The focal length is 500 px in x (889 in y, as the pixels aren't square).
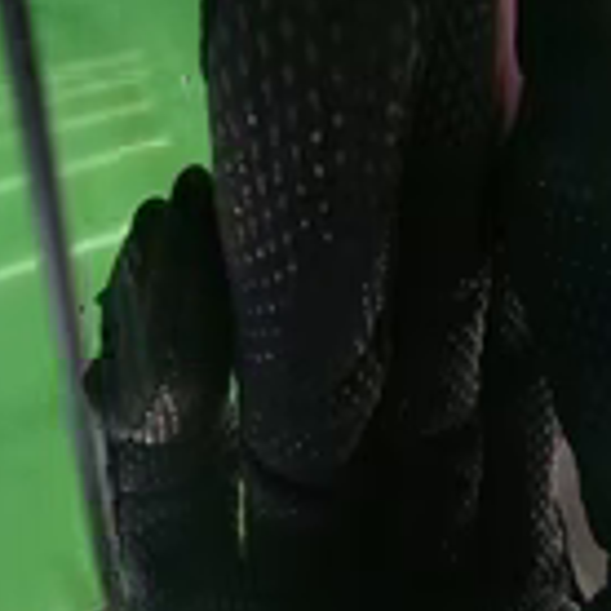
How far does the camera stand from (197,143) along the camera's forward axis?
1.138 m

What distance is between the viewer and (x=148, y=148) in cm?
111.2

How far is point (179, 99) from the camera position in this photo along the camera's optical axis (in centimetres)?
110.7

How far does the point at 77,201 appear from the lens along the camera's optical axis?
109.7 centimetres

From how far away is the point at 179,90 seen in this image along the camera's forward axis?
110.4 centimetres

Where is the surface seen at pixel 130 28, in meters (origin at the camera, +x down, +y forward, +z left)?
(-0.324, 1.053, 0.362)

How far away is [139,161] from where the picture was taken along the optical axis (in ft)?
3.650

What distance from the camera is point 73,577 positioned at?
130.4 cm

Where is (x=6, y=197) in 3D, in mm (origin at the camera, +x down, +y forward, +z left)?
(-129, 1079, 624)

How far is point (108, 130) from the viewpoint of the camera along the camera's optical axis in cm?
108.4

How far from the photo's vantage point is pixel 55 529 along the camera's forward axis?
1.265m

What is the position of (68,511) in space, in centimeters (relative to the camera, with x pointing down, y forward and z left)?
(28.3, 126.5, 57.8)
